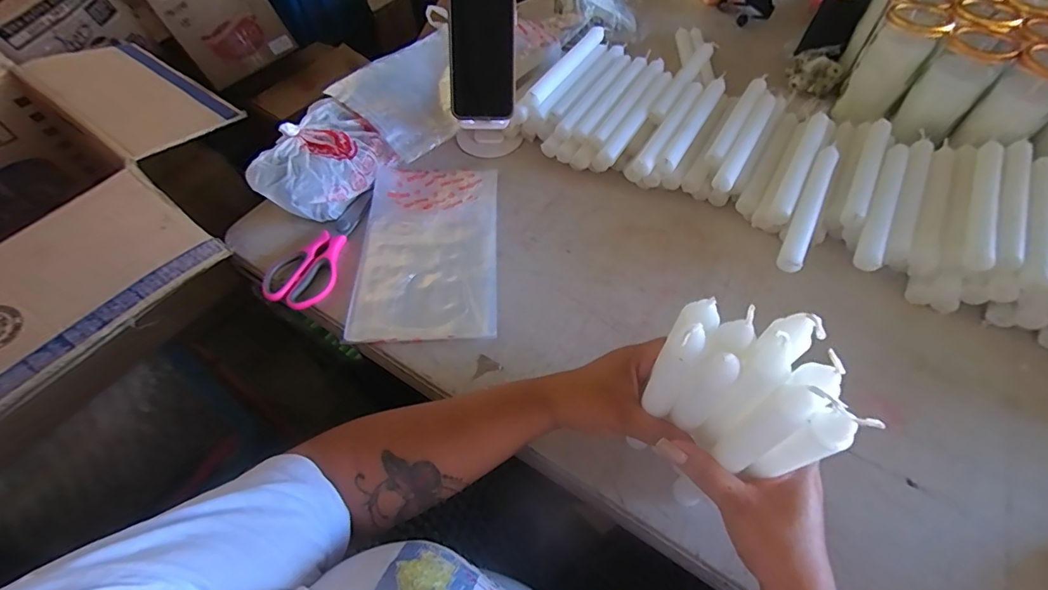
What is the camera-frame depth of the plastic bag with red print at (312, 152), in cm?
56.5
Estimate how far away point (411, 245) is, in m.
0.535
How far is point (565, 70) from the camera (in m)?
0.626
